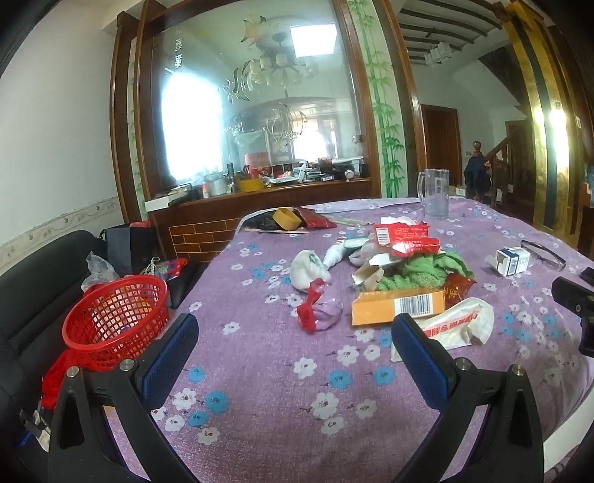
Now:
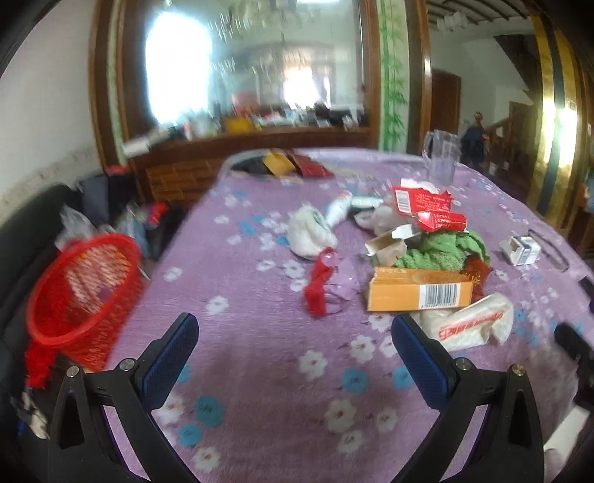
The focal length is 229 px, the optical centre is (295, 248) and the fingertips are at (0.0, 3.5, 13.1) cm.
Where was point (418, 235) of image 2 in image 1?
[400, 262]
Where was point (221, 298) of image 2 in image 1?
[234, 323]
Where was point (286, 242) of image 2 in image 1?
[289, 280]
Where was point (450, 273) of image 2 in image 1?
[428, 289]
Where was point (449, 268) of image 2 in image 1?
[427, 285]
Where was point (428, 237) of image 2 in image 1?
[407, 262]
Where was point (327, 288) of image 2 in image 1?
[315, 307]
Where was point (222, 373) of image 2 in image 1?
[230, 375]
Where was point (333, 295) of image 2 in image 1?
[320, 312]
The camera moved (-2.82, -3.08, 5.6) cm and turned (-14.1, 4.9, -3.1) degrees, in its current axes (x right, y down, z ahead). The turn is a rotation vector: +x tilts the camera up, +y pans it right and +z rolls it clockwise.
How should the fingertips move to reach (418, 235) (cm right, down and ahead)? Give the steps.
Match in image 1: (400, 262)
Lens distortion: too large to triangulate
Depth by eye ≈ 23.0 cm
Right of the camera ≈ 13.9 cm
Down from the camera ≈ -1.4 cm
From the fingertips = (right, down, depth) - fingertips = (13.9, -1.4, 23.0) - (0.0, 3.5, 13.1) = (13.9, -4.9, 9.9) cm
Between the fingers? no
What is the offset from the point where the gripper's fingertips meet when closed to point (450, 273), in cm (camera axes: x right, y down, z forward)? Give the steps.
Match in image 1: (428, 289)
Lens distortion: too large to triangulate
Depth by eye ≈ 20.0 cm
Right of the camera ≈ 16.4 cm
Down from the camera ≈ 2.6 cm
From the fingertips = (right, down, depth) - fingertips = (16.4, 2.6, 20.0) - (0.0, 3.5, 13.1) = (16.4, -0.9, 6.9) cm
Between the fingers? no
